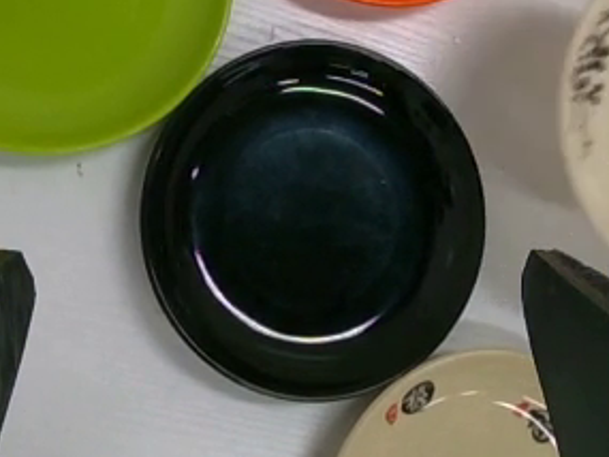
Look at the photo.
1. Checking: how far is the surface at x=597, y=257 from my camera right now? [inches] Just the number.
15.9
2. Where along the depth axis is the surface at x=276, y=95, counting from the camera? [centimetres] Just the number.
34.7
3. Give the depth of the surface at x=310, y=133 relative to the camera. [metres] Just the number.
0.356
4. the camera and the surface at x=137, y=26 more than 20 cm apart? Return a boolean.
true
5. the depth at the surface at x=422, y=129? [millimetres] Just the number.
364
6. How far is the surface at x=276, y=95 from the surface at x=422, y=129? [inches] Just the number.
2.6
